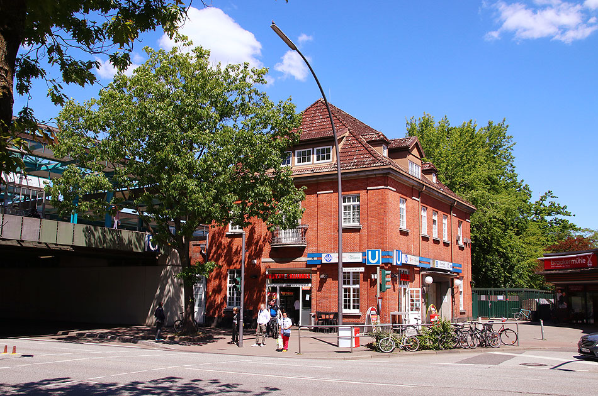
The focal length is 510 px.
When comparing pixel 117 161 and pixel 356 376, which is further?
pixel 117 161

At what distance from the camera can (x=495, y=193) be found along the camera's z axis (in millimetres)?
41938

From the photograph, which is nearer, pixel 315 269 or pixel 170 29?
pixel 170 29

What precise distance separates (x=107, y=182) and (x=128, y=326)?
12.1 m

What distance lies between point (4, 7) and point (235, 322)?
1767cm

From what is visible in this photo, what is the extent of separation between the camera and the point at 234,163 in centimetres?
2097

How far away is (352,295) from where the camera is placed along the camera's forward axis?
24.9 meters

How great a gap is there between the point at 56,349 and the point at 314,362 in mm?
9447

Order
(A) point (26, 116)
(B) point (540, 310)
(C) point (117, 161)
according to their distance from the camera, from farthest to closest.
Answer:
1. (B) point (540, 310)
2. (C) point (117, 161)
3. (A) point (26, 116)

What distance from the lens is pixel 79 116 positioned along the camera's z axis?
21328 millimetres

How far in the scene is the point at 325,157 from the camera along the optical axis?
26.8m

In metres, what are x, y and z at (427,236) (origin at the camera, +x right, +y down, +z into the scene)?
(7.10, 2.15, 28.28)

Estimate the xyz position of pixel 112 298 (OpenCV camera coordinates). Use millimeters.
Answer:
(-11529, 6202, 31516)

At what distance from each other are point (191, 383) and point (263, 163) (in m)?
12.1

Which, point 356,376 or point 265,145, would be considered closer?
point 356,376

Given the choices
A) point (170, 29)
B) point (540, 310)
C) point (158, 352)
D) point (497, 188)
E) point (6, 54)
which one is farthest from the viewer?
point (497, 188)

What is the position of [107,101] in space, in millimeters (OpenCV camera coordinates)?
(-7787, -3939, 20797)

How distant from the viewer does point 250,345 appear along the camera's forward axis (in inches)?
810

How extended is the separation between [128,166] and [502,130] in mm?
37569

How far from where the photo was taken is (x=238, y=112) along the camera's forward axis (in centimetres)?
2191

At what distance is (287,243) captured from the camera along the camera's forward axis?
26047 millimetres

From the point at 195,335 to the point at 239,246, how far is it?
6637 millimetres

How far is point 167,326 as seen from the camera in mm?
28844
